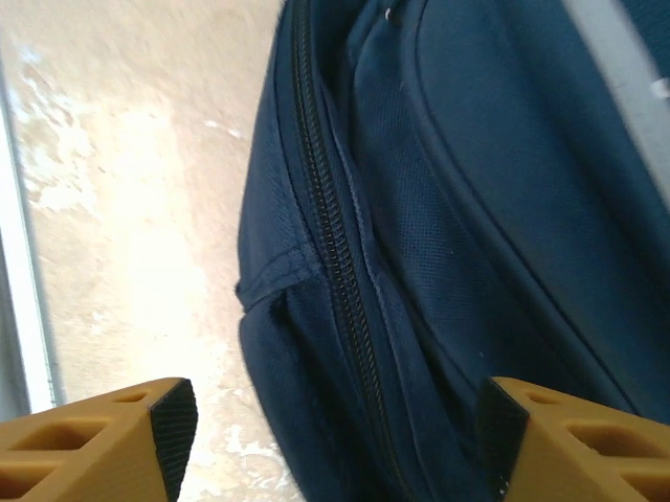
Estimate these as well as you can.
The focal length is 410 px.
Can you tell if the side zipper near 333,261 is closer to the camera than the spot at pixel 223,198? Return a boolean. True
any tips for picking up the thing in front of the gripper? pinch a loose fold gently
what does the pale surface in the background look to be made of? it looks like stone or tile with a mottled finish.
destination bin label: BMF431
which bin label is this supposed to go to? bin BMF431
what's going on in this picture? a gripper with two yellowish-orange fingers is over a dark blue fabric item with a zipper, lying on a pale, mottled surface.
